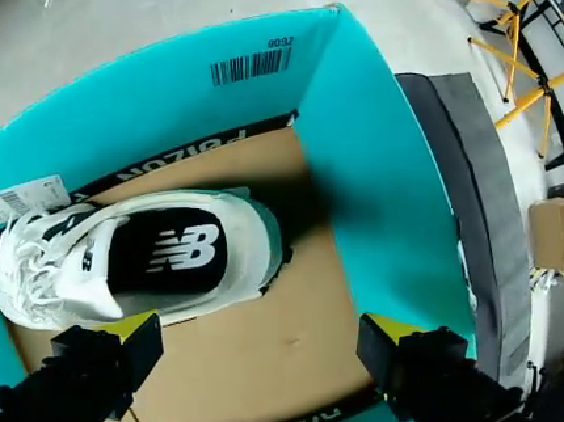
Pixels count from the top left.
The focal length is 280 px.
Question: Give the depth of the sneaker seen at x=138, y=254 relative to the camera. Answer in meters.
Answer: About 0.180 meters

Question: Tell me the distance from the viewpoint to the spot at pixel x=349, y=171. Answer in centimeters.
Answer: About 16.6 centimeters

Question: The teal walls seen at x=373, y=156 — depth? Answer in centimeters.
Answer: About 13.2 centimeters

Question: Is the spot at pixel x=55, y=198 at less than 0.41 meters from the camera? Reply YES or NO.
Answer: YES

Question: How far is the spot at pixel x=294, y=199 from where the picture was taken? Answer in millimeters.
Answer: About 237 millimeters

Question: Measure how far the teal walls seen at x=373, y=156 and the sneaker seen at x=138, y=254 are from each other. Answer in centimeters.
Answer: About 16.9 centimeters

